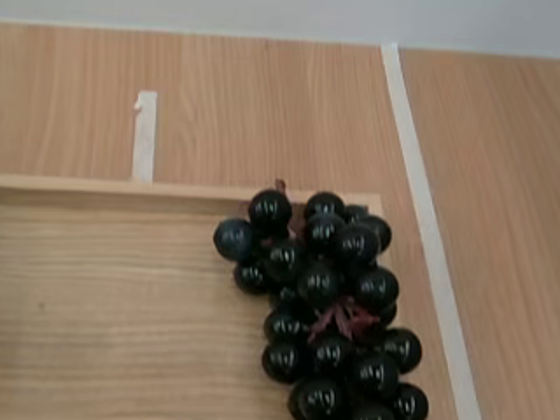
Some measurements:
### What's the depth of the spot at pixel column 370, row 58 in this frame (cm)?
47.8 centimeters

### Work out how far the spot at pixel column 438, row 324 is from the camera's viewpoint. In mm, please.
356 millimeters

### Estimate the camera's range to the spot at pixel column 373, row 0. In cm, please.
46.0 centimeters

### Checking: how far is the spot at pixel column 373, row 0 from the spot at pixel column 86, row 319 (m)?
0.281 meters

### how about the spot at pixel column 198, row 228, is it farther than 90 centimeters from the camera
no

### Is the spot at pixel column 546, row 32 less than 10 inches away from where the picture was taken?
no

